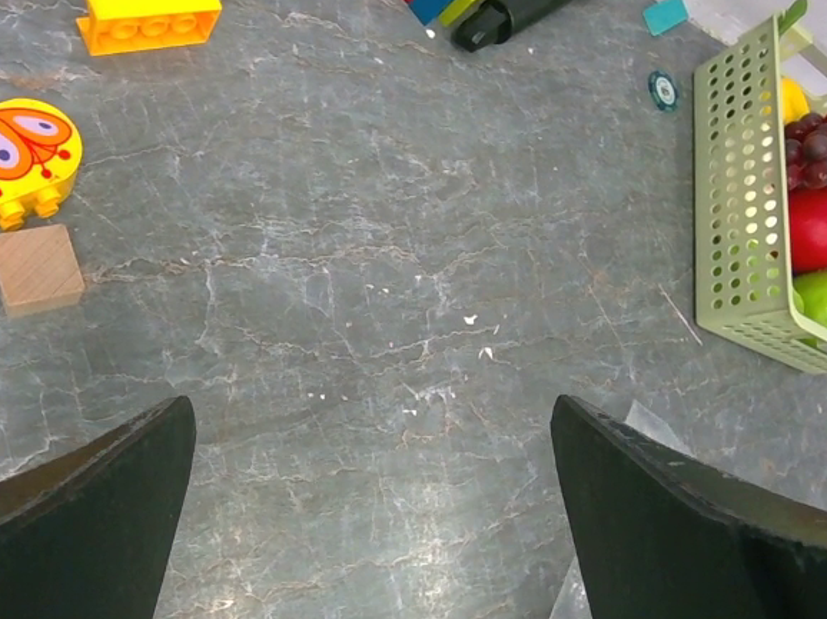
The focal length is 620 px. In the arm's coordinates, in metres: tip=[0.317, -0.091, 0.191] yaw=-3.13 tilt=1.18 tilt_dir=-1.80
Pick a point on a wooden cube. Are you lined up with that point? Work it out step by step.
Wooden cube: pixel (39, 279)
Spot straight below the gripper: (189, 444)
Gap right in the image: about -0.073 m
Gap up in the image: about 0.064 m
Image right, in the arm's axes = (cos(yaw), sin(yaw)) = (cos(-3.13), sin(-3.13)) = (-1.000, -0.012)
Image up, in the arm's axes = (-sin(yaw), cos(yaw)) = (0.012, -1.000)
Move = gap right * image right + gap up * image up = -0.073 * (-1.000, -0.012) + 0.064 * (0.012, -1.000) = (0.074, -0.063) m
Goal = tip + move = (0.317, -0.091) + (0.074, -0.063) = (0.391, -0.154) m
Distance to move = sqrt(0.074^2 + (-0.063)^2) = 0.097 m
Lined up (within 0.02 m)? 0.097 >= 0.02, so no
